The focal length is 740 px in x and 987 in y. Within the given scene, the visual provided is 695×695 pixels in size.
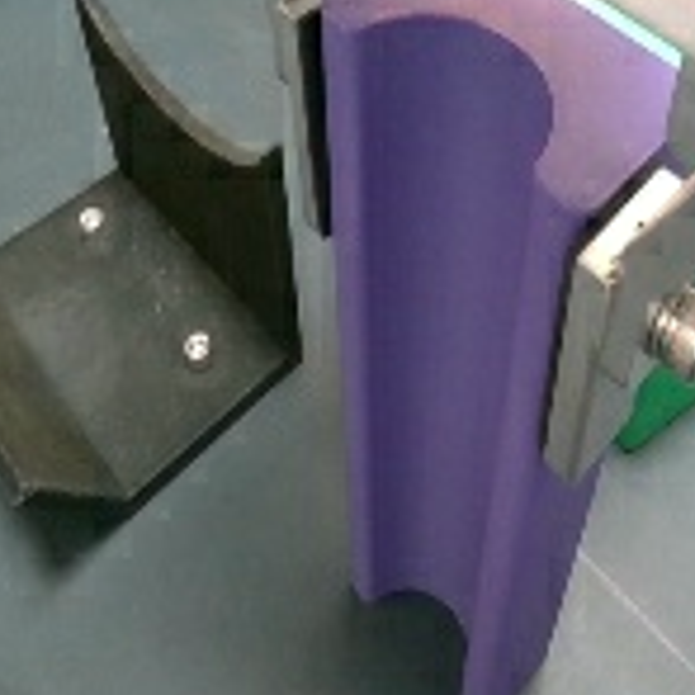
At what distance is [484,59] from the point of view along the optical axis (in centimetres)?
13.9

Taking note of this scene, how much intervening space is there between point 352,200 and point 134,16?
312 millimetres

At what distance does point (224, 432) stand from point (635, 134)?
0.622 feet

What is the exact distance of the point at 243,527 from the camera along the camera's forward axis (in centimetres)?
25.5

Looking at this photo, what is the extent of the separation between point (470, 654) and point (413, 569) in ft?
0.138

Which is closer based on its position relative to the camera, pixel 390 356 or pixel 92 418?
pixel 390 356

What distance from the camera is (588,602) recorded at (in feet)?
0.764

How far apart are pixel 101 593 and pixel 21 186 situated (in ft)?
0.560

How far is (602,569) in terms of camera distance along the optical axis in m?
0.239

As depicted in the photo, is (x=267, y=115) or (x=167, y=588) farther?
(x=267, y=115)

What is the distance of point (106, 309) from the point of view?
301 millimetres

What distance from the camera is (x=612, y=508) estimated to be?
0.251 meters

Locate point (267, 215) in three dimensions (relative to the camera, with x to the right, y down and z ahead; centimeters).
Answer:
(-2.6, -3.2, 25.3)

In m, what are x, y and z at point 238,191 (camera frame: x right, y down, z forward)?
(-0.036, -0.039, 0.261)

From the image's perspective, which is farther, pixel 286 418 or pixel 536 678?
pixel 286 418

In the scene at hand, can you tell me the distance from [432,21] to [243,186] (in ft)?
0.415

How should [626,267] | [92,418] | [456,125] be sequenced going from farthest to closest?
1. [92,418]
2. [456,125]
3. [626,267]

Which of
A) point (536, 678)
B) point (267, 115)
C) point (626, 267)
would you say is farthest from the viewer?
point (267, 115)

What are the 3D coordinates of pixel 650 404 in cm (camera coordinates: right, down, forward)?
(10.6, 1.5, 25.0)

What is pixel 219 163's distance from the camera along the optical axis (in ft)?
0.861

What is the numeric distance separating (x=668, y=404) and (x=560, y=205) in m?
0.172

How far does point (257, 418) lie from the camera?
0.279m

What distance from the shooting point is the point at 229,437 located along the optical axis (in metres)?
0.275
